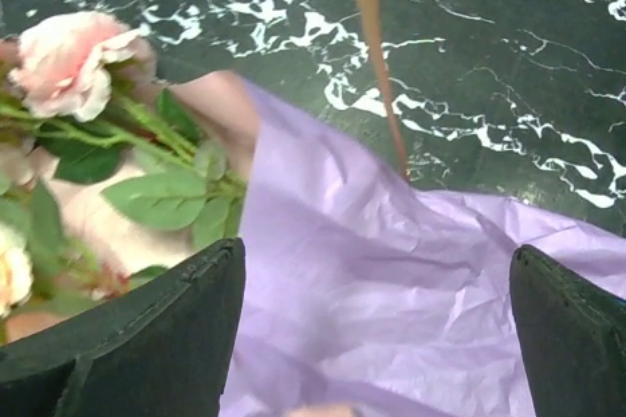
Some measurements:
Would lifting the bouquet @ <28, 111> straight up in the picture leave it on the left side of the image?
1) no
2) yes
2
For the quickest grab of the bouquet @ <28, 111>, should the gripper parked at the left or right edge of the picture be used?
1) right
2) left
2
